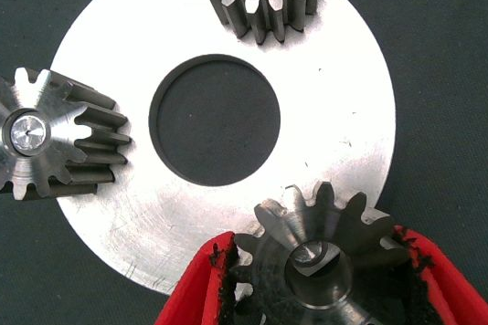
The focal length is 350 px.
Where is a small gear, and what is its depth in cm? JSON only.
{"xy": [54, 138], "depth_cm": 11.3}
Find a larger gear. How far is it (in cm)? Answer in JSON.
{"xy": [318, 247], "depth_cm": 8.9}
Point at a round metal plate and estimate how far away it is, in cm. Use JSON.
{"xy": [153, 21], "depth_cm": 14.0}
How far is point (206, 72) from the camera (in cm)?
14.6
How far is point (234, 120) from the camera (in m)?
0.145
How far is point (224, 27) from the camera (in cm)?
14.0
